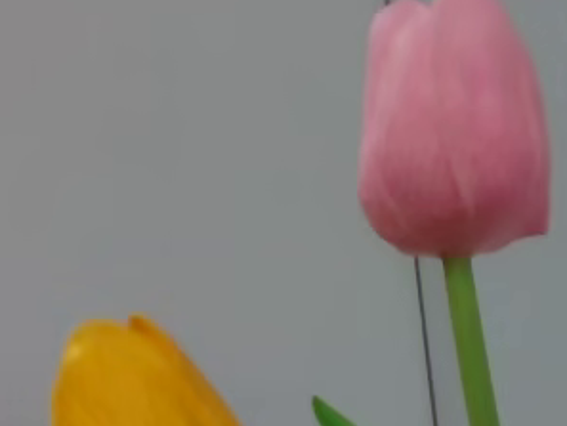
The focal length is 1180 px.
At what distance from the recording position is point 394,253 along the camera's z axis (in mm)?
818

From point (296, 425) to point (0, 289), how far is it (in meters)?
0.219

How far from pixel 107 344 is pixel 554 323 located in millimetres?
651

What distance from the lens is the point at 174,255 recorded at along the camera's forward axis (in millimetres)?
749

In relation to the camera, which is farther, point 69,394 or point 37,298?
point 37,298

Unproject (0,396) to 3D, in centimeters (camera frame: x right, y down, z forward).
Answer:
(-16.8, 10.9, 69.6)

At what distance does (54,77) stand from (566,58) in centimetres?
35.2

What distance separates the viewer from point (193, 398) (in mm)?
191

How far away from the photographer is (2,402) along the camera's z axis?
69.7cm

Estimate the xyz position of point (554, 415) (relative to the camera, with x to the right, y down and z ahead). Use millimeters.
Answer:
(181, 136, 814)

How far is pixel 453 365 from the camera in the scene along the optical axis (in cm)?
83.5

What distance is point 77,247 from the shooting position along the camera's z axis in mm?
721

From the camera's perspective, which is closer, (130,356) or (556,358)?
(130,356)

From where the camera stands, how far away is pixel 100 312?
724 mm

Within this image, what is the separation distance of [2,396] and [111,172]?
151 millimetres

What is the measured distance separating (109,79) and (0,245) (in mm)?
124

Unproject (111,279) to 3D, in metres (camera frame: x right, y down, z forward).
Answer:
(-0.107, 0.042, 0.730)

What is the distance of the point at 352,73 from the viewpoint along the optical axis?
2.646 feet

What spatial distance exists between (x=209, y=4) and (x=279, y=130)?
94 mm

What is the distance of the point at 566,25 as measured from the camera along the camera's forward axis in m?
0.831
